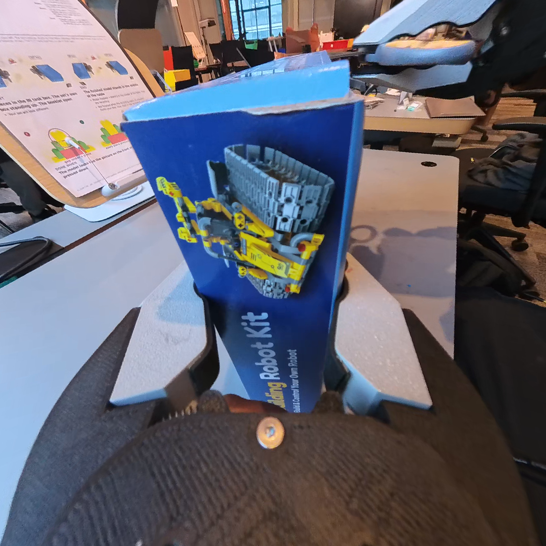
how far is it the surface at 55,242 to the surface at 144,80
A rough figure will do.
39 cm

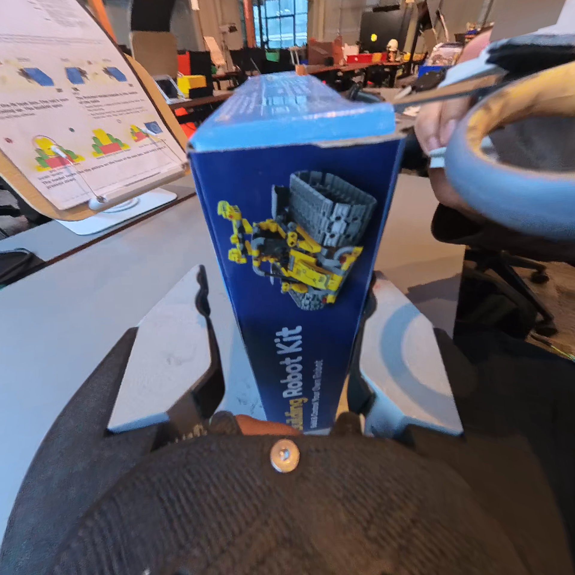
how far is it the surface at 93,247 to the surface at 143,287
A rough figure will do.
18 cm

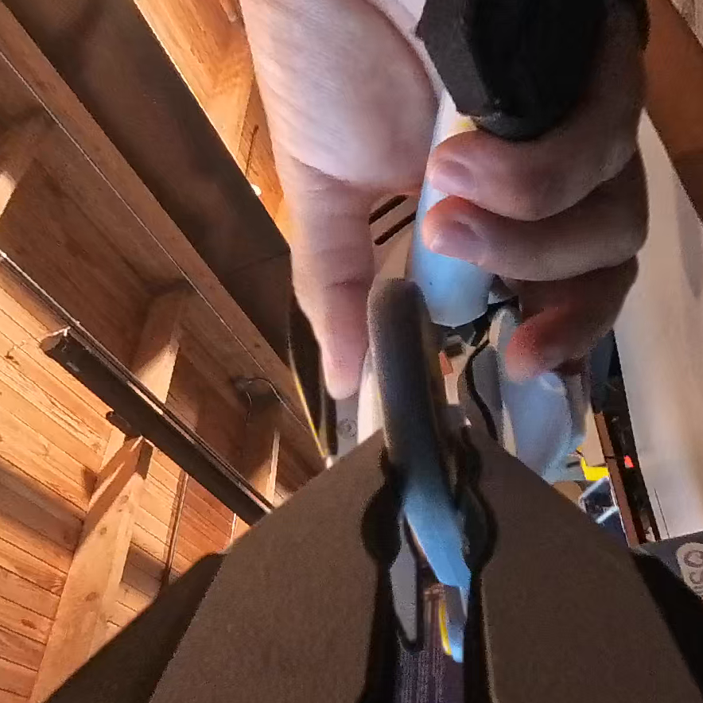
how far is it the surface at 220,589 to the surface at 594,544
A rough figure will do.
5 cm

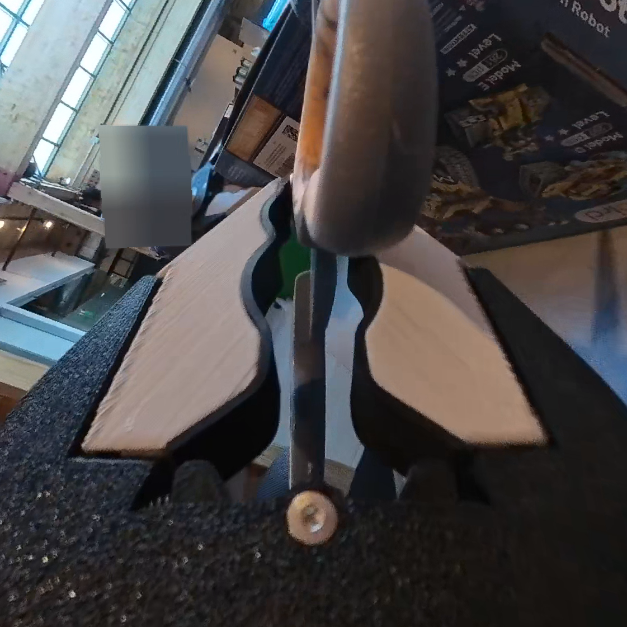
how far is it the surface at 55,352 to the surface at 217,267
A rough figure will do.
537 cm

